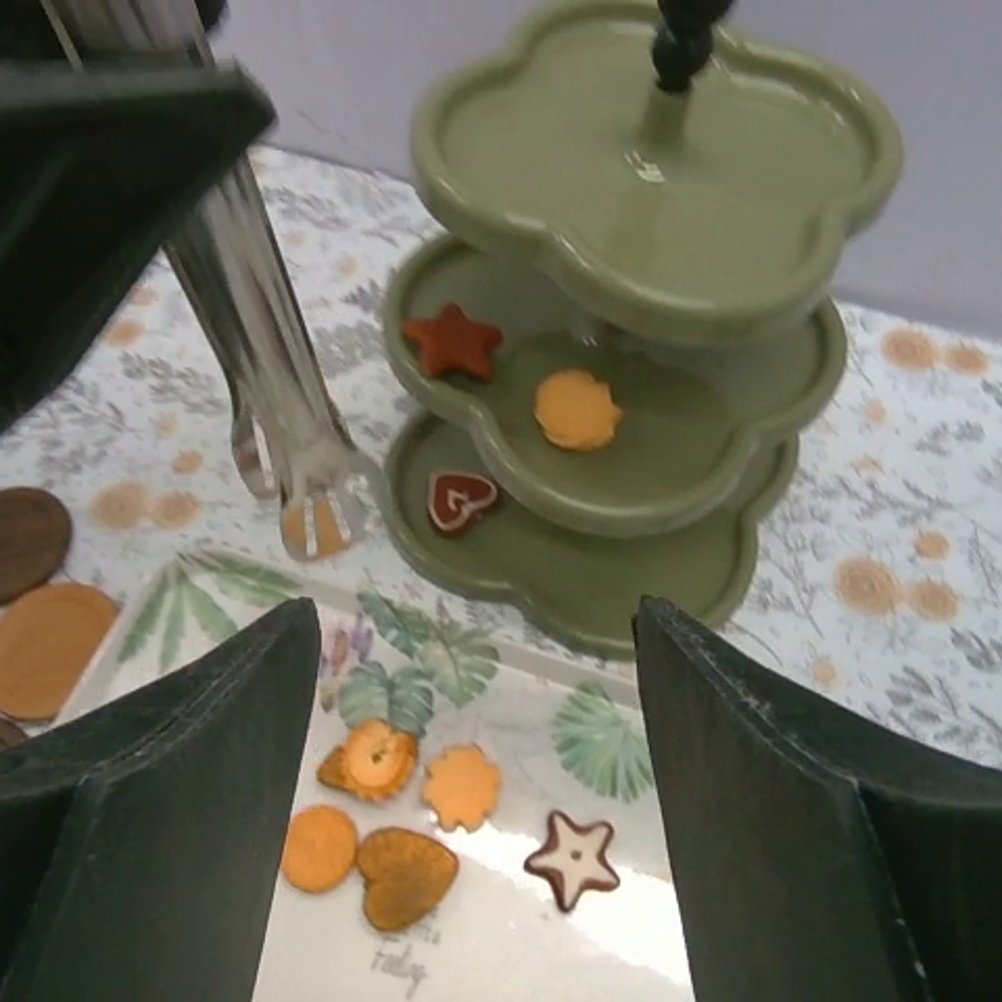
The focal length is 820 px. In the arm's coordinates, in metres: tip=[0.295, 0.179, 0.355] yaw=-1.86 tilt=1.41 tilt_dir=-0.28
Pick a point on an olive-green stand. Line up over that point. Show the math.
Olive-green stand: pixel (650, 188)
Spot straight below the gripper: (515, 869)
Gap right in the image ~ 0.064 m
Gap up in the image ~ 0.224 m
Image right, in the arm's axes = (cos(yaw), sin(yaw)) = (cos(-1.86), sin(-1.86)) = (-0.285, -0.958)
Image up, in the arm's axes = (-sin(yaw), cos(yaw)) = (0.958, -0.285)
Move = gap right * image right + gap up * image up = 0.064 * (-0.285, -0.958) + 0.224 * (0.958, -0.285) = (0.196, -0.125) m
Target = tip + move = (0.295, 0.179) + (0.196, -0.125) = (0.491, 0.054) m
Length of the move = sqrt(0.196**2 + (-0.125)**2) = 0.232 m
Lined up before the move (within 0.02 m)? 0.232 >= 0.02, so no
